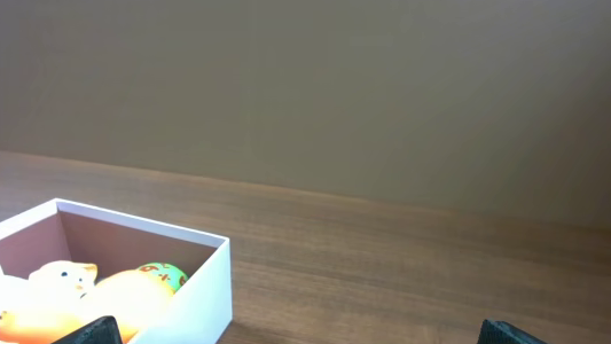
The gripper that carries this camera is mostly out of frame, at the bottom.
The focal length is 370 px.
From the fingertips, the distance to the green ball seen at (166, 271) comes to 10 inches.
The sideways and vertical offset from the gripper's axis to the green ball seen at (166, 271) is 5 inches to the left and 5 inches down.
